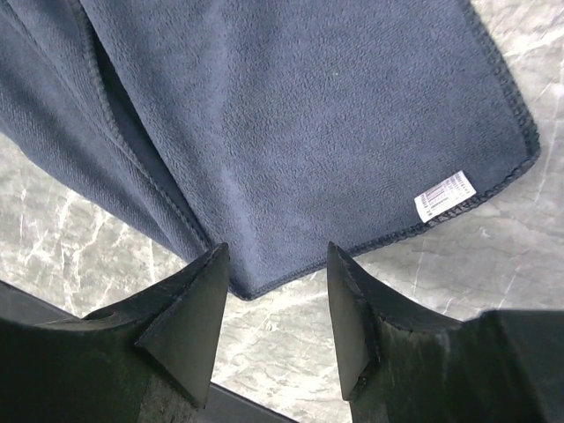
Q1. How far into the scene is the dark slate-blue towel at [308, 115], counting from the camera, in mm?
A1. approx. 170 mm

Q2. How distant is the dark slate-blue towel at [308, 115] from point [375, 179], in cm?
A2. approx. 4.6 cm

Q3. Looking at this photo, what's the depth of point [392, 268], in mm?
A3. approx. 183 mm

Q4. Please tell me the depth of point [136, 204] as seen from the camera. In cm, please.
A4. approx. 21.5 cm

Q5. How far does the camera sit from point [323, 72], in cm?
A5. approx. 16.1 cm

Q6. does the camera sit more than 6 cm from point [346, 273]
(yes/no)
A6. yes

